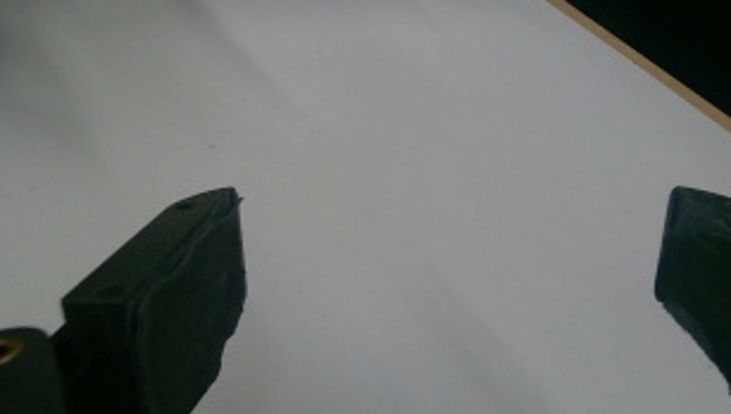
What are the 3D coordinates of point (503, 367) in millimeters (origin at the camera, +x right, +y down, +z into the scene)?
(50, 57, 184)

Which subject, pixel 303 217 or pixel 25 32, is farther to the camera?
pixel 25 32

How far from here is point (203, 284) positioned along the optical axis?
0.260ft

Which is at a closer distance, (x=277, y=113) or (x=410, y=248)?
(x=410, y=248)

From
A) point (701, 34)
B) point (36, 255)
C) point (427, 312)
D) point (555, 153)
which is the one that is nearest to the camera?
point (36, 255)

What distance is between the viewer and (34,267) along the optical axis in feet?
0.539

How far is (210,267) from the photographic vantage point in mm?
81

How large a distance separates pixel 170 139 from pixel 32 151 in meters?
0.047

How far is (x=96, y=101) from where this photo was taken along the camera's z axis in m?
0.221

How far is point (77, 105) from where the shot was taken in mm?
216

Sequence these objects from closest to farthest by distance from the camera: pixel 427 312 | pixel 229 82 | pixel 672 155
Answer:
pixel 427 312, pixel 229 82, pixel 672 155

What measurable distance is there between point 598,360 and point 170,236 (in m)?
0.179

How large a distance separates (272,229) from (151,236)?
121 millimetres

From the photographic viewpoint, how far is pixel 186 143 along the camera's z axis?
0.218 meters

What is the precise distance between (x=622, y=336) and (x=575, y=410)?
0.048 metres

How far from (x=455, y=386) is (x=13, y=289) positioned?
138 millimetres

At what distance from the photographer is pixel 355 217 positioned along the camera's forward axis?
0.705ft

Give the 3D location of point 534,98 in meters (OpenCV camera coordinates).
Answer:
(0.113, -0.073, 0.335)

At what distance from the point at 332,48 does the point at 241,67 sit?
62 millimetres

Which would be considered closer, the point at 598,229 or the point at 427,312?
the point at 427,312

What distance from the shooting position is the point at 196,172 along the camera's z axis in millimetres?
208

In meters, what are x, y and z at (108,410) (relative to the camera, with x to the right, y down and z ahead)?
(-0.031, 0.025, 0.066)

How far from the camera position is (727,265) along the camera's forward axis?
7.5cm
